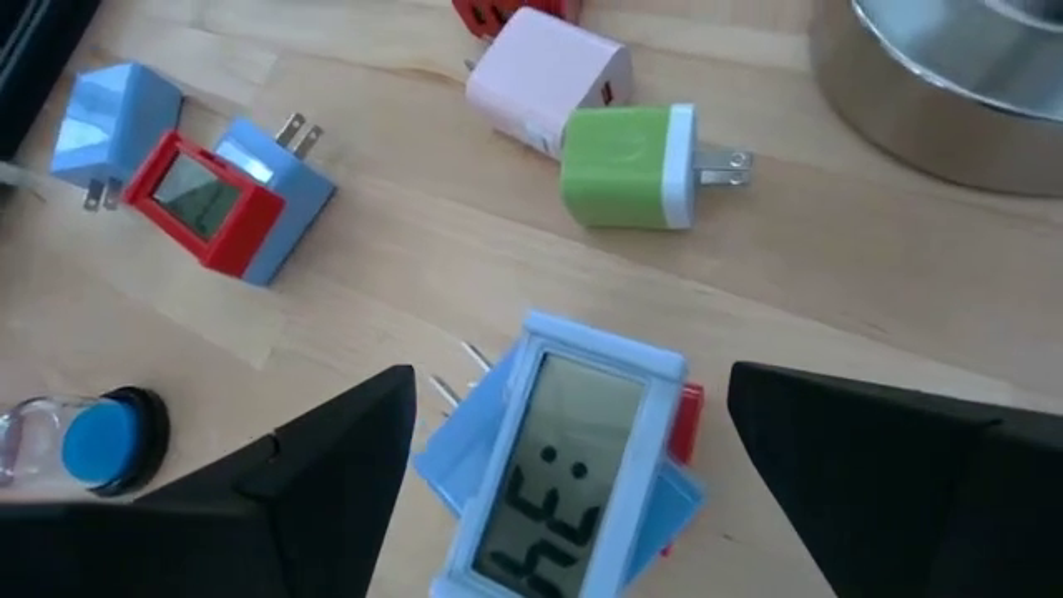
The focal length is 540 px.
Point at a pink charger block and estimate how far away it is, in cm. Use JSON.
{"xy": [552, 68], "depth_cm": 18.1}
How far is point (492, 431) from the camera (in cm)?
12.6
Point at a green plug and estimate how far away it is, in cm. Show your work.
Position in the image: (636, 166)
Edge pixels: (562, 166), (749, 166)
Size in pixels = 749 - 562 = 187 px
Physical size ≈ 5.5 cm
Distance from the camera = focal length * physical size / size in pixels = 540 * 5.5 / 187 = 15.9 cm
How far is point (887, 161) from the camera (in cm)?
16.4
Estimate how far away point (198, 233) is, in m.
0.196
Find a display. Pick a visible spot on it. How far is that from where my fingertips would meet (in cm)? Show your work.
Where the fingertips would meet: at (582, 389), depth ≈ 10.9 cm
Display: at (562, 465), depth ≈ 10.8 cm
Forward = object depth - fingertip depth = 10.8 - 10.9 = -0.1 cm
Right of the fingertips ≈ -0.4 cm
Down from the fingertips ≈ 1.5 cm
Distance = sqrt(forward^2 + right^2 + down^2) = sqrt((-0.1)^2 + (-0.4)^2 + 1.5^2) = 1.6 cm
